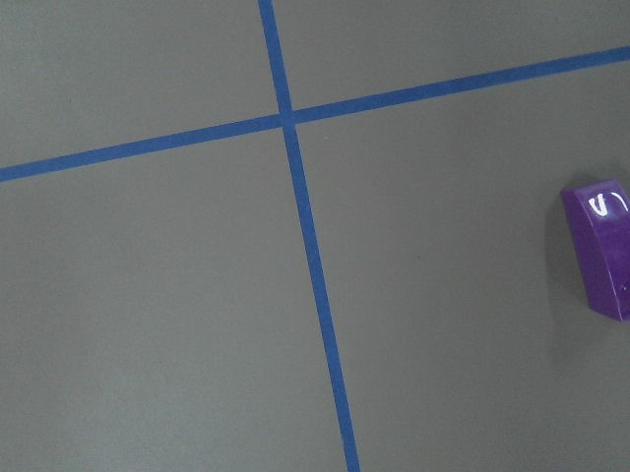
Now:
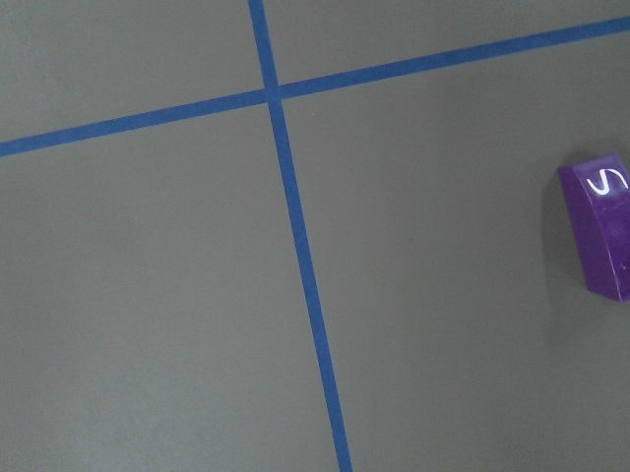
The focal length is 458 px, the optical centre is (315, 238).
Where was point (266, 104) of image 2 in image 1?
[280, 128]
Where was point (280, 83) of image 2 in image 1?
[294, 108]
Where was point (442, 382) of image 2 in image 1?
[448, 395]
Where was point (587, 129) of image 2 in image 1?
[589, 153]
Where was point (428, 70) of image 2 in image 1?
[437, 96]
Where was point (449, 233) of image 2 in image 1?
[455, 252]
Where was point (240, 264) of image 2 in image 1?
[255, 279]
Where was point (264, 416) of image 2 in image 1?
[276, 426]
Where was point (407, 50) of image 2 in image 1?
[416, 78]
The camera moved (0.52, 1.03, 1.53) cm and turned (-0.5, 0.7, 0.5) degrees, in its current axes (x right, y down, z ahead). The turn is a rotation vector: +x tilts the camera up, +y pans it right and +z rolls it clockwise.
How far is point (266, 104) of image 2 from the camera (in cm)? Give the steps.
Match in image 1: (280, 128)
Lens distortion: small
Corrected for the turn = (280, 128) rotated by (0.5, -0.7, -0.5) degrees = (273, 124)
Disparity in y = 124 - 104 = 20 px
Pixels from centre = 124 - 238 = -114 px
Depth = (focal length * move down - pixels from centre * move ahead) / disparity = (458 * 1.03 - (-114) * 1.53) / 20 = (471.74 - (-174.42)) / 20 = 646.16 / 20 = 32.3 cm
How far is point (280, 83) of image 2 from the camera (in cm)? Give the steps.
Match in image 1: (294, 108)
Lens distortion: small
Corrected for the turn = (294, 108) rotated by (0.5, -0.7, -0.5) degrees = (287, 104)
Disparity in y = 104 - 83 = 21 px
Pixels from centre = 104 - 238 = -134 px
Depth = (focal length * move down - pixels from centre * move ahead) / disparity = (458 * 1.03 - (-134) * 1.53) / 21 = (471.74 - (-205.02)) / 21 = 676.76 / 21 = 32.2 cm
